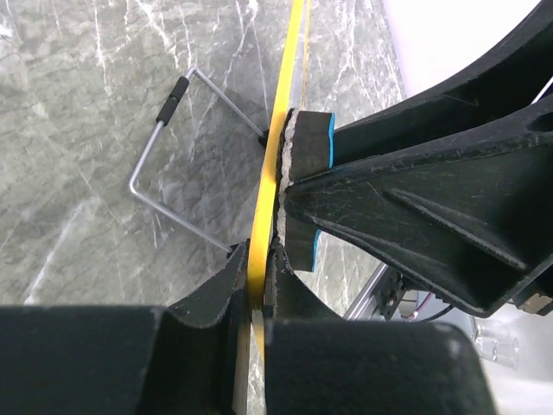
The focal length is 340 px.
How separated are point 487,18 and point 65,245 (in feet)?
2.43

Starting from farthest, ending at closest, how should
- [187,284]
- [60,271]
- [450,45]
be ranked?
1. [450,45]
2. [187,284]
3. [60,271]

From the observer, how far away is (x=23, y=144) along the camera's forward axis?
233 mm

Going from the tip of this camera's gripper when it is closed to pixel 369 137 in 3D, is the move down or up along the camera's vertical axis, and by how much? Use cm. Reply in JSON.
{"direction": "up", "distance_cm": 4.8}

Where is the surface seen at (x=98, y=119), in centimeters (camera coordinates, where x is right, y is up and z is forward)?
(-14.1, 7.2, 26.8)

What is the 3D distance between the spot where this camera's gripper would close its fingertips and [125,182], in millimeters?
183

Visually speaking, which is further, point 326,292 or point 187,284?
point 326,292

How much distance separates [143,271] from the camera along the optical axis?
0.951ft

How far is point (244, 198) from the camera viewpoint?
37.4 cm

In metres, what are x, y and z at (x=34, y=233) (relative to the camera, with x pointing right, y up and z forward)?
(-0.169, -0.016, 0.235)

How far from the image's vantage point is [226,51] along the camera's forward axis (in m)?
0.36

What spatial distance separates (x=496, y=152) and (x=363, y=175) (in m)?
0.04

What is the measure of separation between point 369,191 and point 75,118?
0.24 meters

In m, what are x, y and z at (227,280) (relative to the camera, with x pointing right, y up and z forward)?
(-0.014, -0.021, 0.098)

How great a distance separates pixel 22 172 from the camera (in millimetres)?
232

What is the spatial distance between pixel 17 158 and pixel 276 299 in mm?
236

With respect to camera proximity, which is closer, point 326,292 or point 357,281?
point 326,292

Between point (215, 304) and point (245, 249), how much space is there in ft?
0.17

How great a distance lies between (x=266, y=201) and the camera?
0.12m

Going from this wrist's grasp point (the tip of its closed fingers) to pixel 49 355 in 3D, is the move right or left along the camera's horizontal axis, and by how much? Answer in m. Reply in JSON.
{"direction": "left", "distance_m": 0.016}

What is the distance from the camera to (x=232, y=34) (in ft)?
1.22

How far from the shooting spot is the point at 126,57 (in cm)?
28.6

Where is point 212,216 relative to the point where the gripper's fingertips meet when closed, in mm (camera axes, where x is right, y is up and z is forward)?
(-58, 11, 193)

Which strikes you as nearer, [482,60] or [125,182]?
[482,60]

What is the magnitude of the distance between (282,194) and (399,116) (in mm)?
58

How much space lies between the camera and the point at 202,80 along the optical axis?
13.39 inches

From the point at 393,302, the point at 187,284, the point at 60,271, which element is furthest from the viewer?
the point at 393,302
